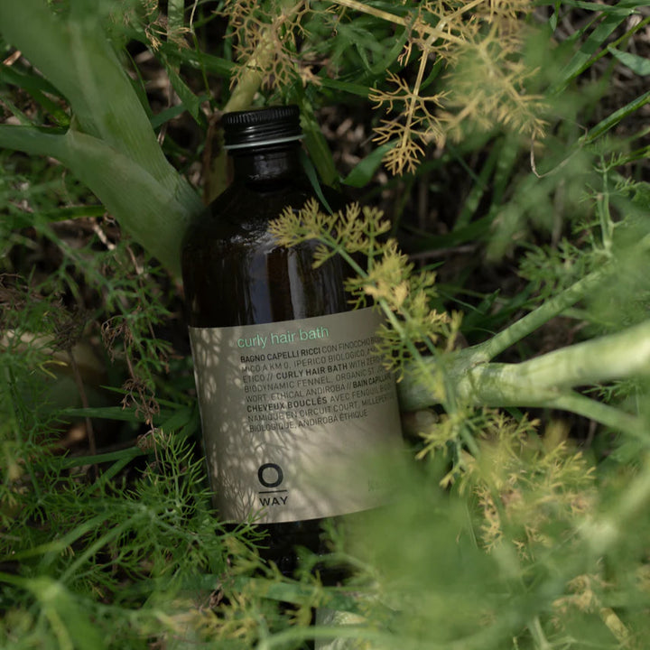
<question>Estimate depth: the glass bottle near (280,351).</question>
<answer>13.5 inches</answer>
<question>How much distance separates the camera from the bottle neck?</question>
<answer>14.0 inches</answer>
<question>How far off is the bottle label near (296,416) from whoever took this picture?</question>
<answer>13.6 inches</answer>
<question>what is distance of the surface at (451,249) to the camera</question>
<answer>17.3 inches</answer>
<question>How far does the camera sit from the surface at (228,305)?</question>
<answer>13.7 inches</answer>
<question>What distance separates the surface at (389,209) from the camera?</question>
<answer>17.5 inches</answer>
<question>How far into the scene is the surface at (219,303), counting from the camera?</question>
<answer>13.8 inches</answer>
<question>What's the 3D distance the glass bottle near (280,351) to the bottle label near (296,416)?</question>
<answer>0.8 inches</answer>
